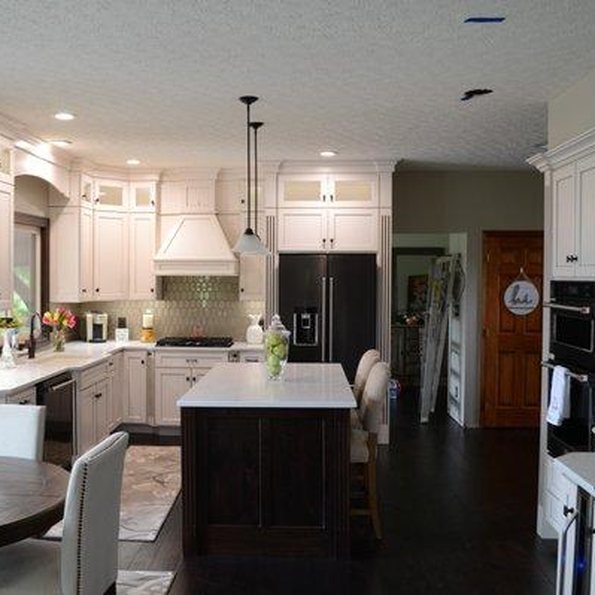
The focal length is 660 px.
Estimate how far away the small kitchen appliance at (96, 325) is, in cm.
687.5
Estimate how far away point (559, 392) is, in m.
3.603
